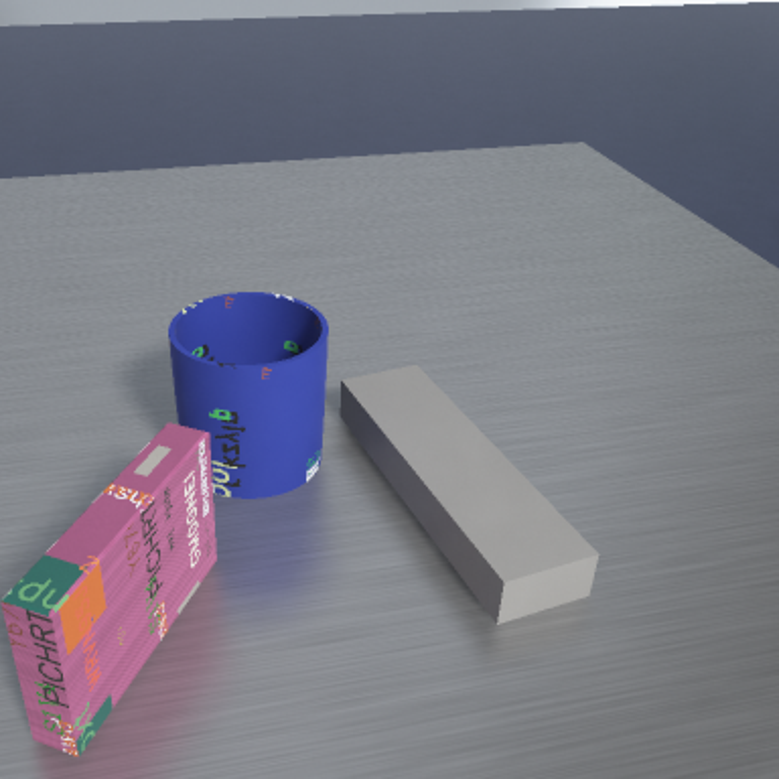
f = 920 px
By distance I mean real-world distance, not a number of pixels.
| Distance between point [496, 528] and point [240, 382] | 0.090 meters |
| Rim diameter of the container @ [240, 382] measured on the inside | 0.049 meters |
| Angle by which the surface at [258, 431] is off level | 88 degrees |
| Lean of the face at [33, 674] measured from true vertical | 0 degrees |
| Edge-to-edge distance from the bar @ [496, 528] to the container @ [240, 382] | 0.014 meters |
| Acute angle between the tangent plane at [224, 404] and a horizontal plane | 89 degrees |
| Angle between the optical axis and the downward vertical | 58 degrees |
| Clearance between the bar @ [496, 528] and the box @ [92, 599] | 0.068 meters |
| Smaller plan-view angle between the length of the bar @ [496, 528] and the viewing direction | 28 degrees |
